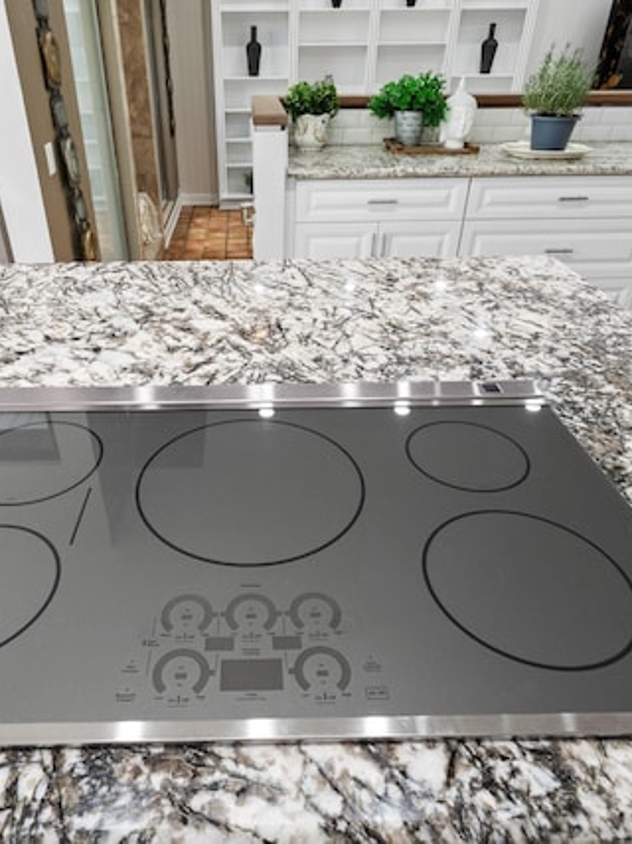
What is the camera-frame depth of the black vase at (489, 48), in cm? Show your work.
Edge pixels: (494, 23), (483, 74)
Physical size across the line of sight ≈ 41.8 cm
Apparent size = sqrt((494 - 483)^2 + (74 - 23)^2) = 52 px
Focal length ≈ 590 px
Distance = focal length * physical size / apparent size = 590 * 41.8 / 52 = 474.3 cm
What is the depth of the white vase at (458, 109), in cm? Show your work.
Edge pixels: (465, 77), (447, 149)
Physical size across the line of sight ≈ 33.5 cm
Apparent size = sqrt((465 - 447)^2 + (149 - 77)^2) = 74 px
Distance = focal length * physical size / apparent size = 590 * 33.5 / 74 = 267.1 cm
